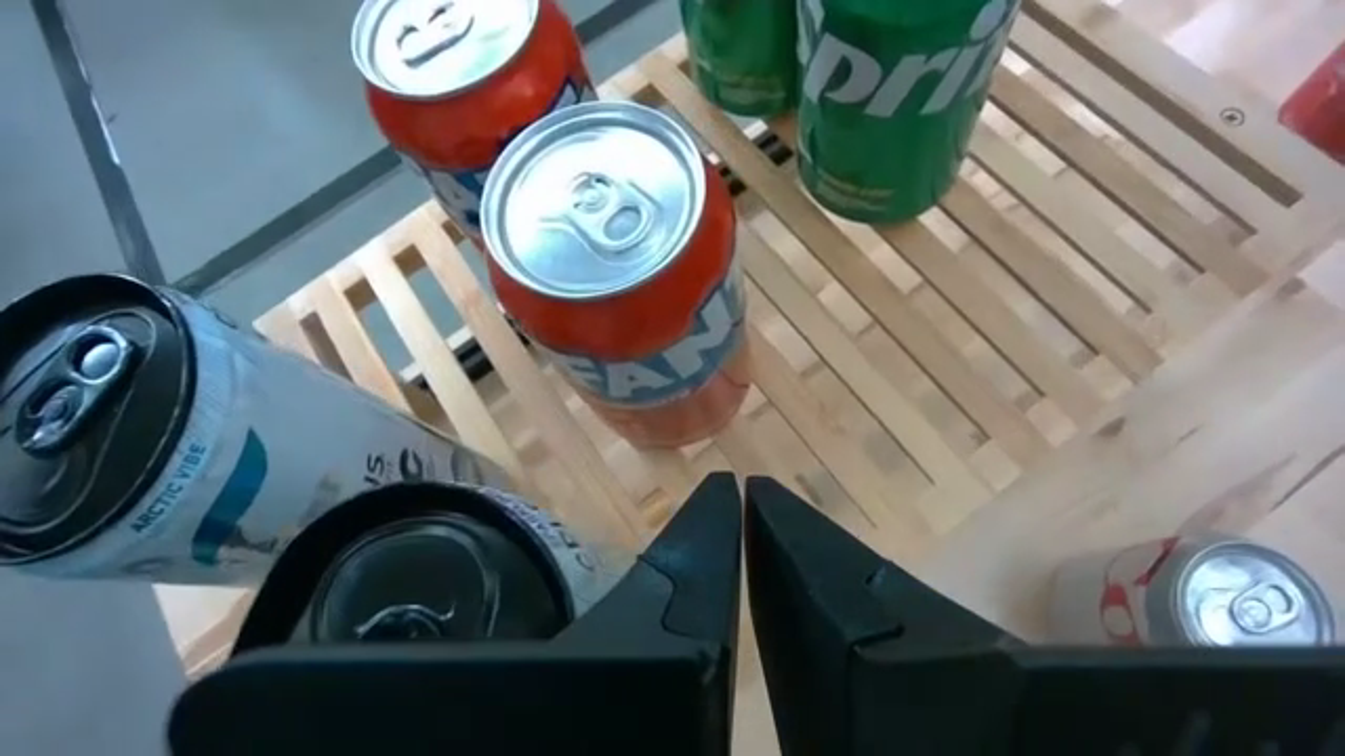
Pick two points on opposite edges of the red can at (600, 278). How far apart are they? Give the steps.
True size ≈ 5.8 cm
Endpoints: (496, 292), (735, 261)
Size in pixels = √((735 − 496)² + (292 − 261)²) = 241 px
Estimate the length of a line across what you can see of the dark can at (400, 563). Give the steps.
True size ≈ 5.2 cm
Endpoints: (274, 570), (606, 554)
Size in pixels = √((606 − 274)² + (570 − 554)²) = 332 px
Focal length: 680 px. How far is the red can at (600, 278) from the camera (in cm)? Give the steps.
Distance = focal length × true size / size in pixels = 680 × 5.8 / 241 = 16.4 cm
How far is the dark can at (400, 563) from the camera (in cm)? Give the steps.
Distance = focal length × true size / size in pixels = 680 × 5.2 / 332 = 10.7 cm
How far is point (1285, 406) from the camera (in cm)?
39.1
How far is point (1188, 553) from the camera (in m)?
0.27
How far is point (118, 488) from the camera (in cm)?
11.4
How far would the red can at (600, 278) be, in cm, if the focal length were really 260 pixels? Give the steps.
Distance = focal length × true size / size in pixels = 260 × 5.8 / 241 = 6.3 cm
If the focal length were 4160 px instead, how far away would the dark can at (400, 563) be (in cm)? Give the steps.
Distance = focal length × true size / size in pixels = 4160 × 5.2 / 332 = 65.2 cm
